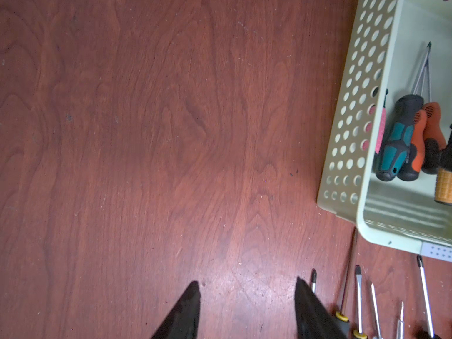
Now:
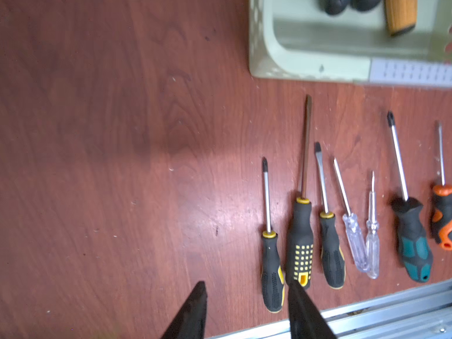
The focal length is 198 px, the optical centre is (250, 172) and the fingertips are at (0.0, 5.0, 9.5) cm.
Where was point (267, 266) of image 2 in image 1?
out of view
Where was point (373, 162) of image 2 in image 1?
[402, 292]
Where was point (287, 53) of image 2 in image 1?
[369, 230]
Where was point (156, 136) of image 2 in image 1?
[237, 234]
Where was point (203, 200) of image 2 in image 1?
[257, 294]
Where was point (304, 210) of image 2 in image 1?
[342, 327]
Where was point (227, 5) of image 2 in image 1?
[310, 157]
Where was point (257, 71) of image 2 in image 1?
[322, 205]
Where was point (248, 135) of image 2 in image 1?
[305, 248]
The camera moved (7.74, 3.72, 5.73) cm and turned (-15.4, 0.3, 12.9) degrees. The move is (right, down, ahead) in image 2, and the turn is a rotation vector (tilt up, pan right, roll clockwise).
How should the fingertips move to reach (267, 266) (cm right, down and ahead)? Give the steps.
Match in image 1: out of view, so can't triangulate
Depth ~ 21.2 cm
Right of the camera ~ 1.8 cm
Down from the camera ~ 9.4 cm
From the fingertips = (right, down, depth) - fingertips = (1.8, 9.4, 21.2) - (0.0, 5.0, 9.5) = (1.8, 4.4, 11.7) cm
Between the fingers? no
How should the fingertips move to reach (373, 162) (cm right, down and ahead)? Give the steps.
Match in image 1: (402, 292)
Lens distortion: small, but non-square pixels can throw off triangulation
Depth ~ 22.7 cm
Right of the camera = (x - centre x) * depth / focal length = (373 - 250) * 22.7 / 198 = 14.1 cm
Down from the camera = (y - centre y) * depth / focal length = (162 - 172) * 22.7 / 198 = -1.1 cm
From the fingertips = (right, down, depth) - fingertips = (14.1, -1.1, 22.7) - (0.0, 5.0, 9.5) = (14.1, -6.1, 13.2) cm
Between the fingers? no
